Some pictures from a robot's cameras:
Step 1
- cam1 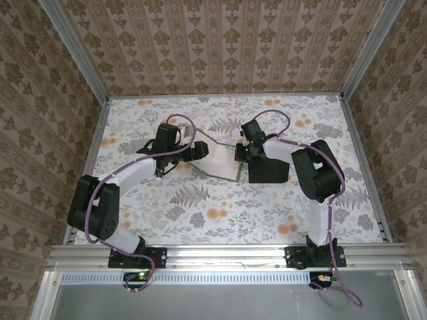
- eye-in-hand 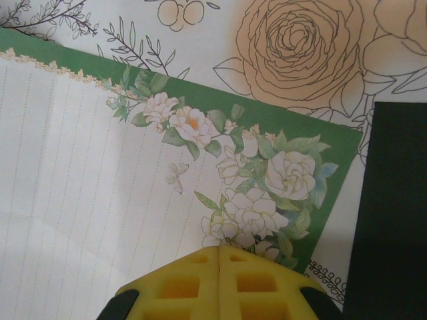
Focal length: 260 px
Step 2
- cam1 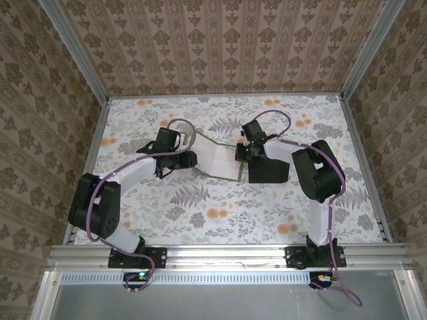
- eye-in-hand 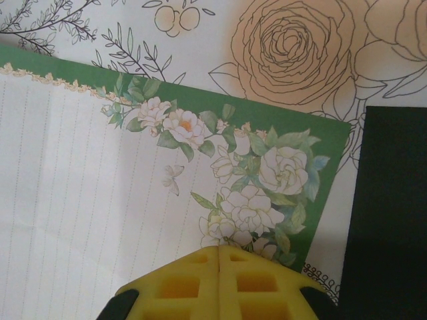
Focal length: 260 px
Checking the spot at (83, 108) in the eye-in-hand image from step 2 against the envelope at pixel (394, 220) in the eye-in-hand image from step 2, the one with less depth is the envelope at pixel (394, 220) in the eye-in-hand image from step 2.
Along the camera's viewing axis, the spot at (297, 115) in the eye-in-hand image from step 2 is 3 inches out.
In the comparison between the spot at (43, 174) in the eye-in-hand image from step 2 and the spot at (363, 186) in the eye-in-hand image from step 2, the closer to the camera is the spot at (363, 186) in the eye-in-hand image from step 2.
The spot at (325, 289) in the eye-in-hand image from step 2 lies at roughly 3 inches from the camera.
